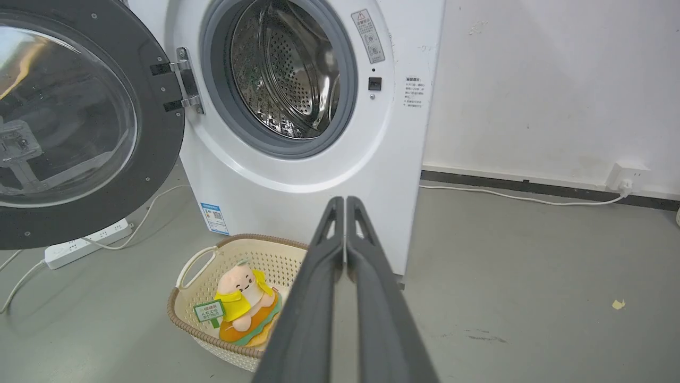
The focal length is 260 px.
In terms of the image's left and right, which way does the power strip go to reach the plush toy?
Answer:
right
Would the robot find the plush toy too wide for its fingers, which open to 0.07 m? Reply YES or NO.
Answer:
YES
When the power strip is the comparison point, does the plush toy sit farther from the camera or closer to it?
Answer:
closer
